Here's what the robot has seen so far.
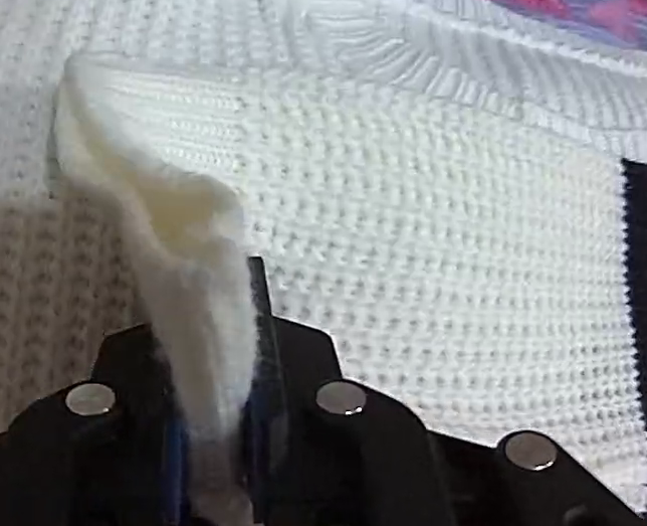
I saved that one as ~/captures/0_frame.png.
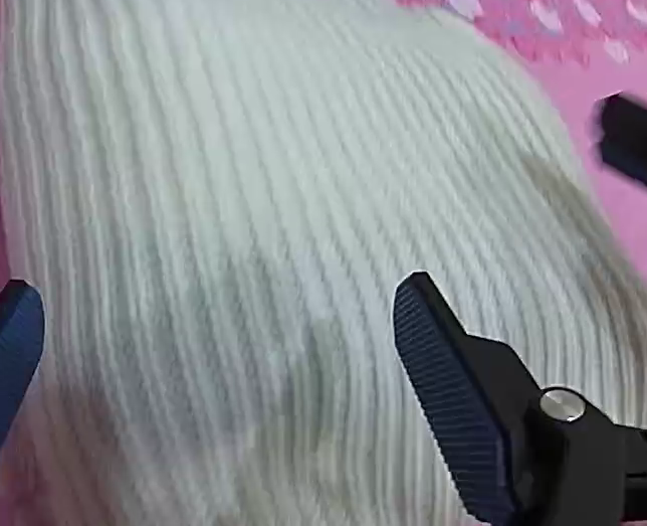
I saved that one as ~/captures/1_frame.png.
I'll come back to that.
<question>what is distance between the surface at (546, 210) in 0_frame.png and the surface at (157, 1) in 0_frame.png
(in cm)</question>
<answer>around 10.2 cm</answer>
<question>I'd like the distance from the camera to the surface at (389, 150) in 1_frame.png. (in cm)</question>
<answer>around 20.7 cm</answer>
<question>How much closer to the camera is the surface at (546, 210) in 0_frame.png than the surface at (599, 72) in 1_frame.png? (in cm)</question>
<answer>32.2 cm</answer>
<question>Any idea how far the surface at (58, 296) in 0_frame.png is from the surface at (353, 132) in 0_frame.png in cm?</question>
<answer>around 6.5 cm</answer>
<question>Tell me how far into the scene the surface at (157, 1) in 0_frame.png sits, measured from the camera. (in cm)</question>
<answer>around 12.4 cm</answer>
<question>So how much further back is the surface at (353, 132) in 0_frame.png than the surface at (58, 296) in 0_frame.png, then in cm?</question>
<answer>around 2.7 cm</answer>
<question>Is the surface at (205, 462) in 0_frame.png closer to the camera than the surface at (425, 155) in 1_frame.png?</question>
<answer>yep</answer>
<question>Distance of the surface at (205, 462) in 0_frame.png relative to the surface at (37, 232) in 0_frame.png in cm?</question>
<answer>around 4.7 cm</answer>
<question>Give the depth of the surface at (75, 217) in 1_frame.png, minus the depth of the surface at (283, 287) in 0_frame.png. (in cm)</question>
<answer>5.1 cm</answer>
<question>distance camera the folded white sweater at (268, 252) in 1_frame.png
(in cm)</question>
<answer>around 17.0 cm</answer>
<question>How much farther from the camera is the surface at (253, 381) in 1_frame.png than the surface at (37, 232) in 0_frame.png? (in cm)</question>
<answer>6.2 cm</answer>
